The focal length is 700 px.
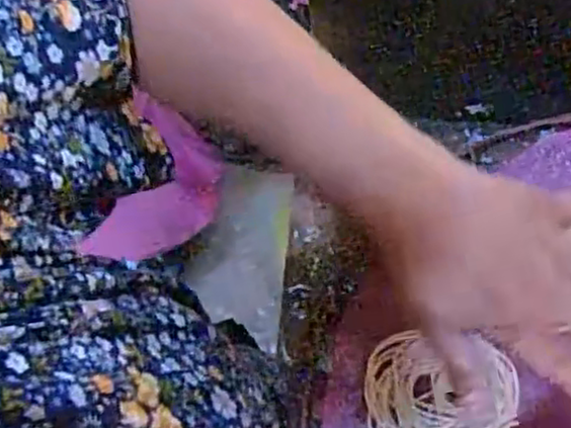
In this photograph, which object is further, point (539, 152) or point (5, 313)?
point (539, 152)

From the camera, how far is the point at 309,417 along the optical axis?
1.210 ft

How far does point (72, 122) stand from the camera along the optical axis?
0.327 metres

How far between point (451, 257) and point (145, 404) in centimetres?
14.4

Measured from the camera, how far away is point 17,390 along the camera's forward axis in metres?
0.242

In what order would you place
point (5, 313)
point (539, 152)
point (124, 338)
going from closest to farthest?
point (5, 313) → point (124, 338) → point (539, 152)

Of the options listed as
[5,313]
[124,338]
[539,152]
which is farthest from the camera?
[539,152]

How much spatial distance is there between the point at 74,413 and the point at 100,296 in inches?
2.12

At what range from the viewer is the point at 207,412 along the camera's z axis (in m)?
0.313

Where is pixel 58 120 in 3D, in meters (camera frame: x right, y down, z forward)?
(-0.099, -0.041, 0.320)

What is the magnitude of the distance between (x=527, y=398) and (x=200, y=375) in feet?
0.571

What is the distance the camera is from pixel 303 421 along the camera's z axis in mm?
368

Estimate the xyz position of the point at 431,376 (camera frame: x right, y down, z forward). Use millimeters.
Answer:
(78, 86, 368)

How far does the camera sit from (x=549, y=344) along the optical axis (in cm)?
32.0

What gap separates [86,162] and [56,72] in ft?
0.136

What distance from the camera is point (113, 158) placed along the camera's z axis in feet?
1.122

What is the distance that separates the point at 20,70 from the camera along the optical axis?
0.287m

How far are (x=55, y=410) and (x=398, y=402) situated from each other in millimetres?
181

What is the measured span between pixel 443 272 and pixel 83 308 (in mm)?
154

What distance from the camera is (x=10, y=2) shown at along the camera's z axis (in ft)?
0.931

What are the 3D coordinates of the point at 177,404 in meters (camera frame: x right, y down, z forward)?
(-0.044, 0.079, 0.301)

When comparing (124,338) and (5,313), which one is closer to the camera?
(5,313)
